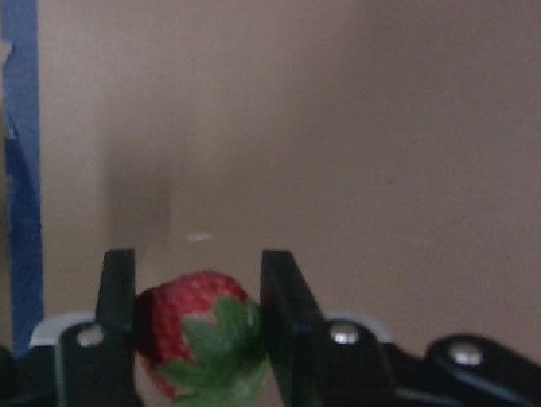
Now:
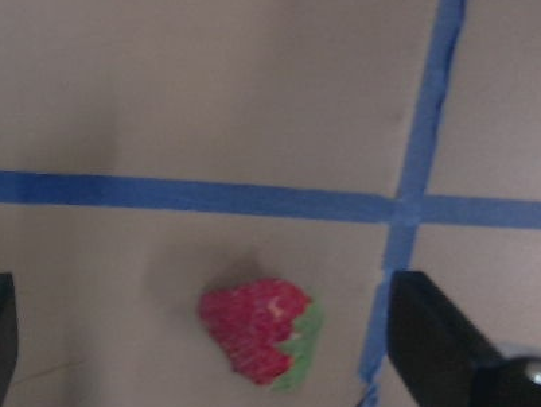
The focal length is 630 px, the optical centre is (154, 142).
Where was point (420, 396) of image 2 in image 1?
on the gripper
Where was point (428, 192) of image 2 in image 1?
out of view
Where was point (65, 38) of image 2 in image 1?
out of view
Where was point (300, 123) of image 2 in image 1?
out of view
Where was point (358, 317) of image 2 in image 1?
out of view
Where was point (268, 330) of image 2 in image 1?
out of view
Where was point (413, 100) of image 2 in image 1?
out of view
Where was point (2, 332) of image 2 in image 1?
on the gripper
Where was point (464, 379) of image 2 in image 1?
on the gripper
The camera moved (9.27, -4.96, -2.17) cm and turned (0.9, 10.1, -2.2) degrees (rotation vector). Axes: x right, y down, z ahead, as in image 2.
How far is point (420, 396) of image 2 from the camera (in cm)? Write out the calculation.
Match in image 1: it moves with the camera, so can't triangulate
Estimated depth ≈ 12.8 cm
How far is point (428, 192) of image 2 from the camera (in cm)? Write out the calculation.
Match in image 1: out of view, so can't triangulate
Estimated depth ≈ 20.3 cm
